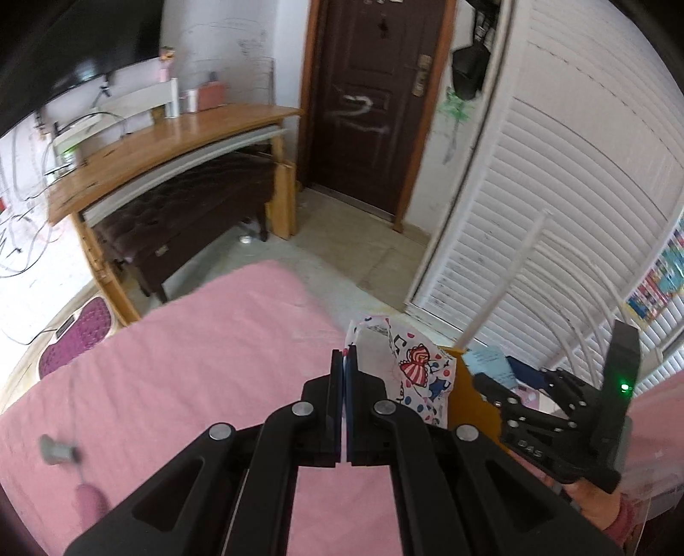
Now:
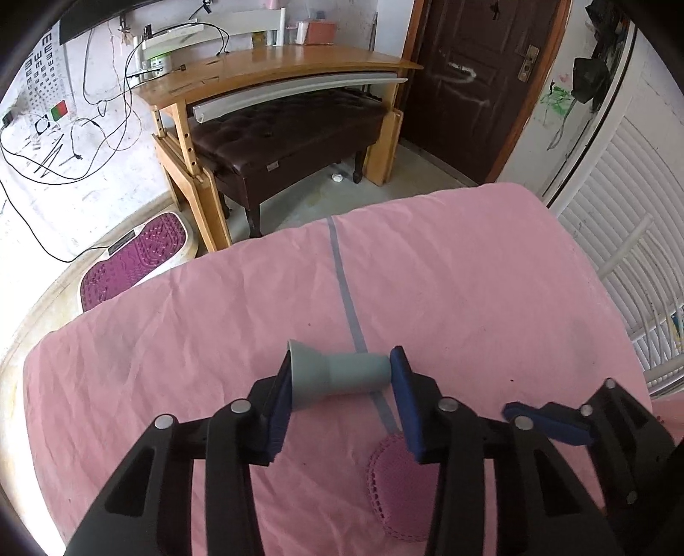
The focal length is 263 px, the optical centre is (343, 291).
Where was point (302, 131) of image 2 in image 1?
[184, 210]
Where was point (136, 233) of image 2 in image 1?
[75, 318]
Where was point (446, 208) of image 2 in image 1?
[139, 333]
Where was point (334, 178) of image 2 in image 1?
[243, 241]
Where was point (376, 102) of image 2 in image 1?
[266, 157]
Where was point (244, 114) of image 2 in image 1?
[142, 198]
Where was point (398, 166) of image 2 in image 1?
[308, 214]
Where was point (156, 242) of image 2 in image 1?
[90, 326]
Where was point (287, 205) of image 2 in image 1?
[198, 276]
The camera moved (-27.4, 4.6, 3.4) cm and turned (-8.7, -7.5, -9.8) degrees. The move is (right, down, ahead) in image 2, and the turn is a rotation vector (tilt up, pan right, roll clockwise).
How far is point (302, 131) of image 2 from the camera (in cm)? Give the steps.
Match in image 1: (184, 210)
Lens distortion: too large to triangulate
Estimated depth: about 79.0 cm
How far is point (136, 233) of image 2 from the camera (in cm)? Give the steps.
Match in image 1: (75, 318)
Lens distortion: too large to triangulate
Estimated depth: about 91.3 cm
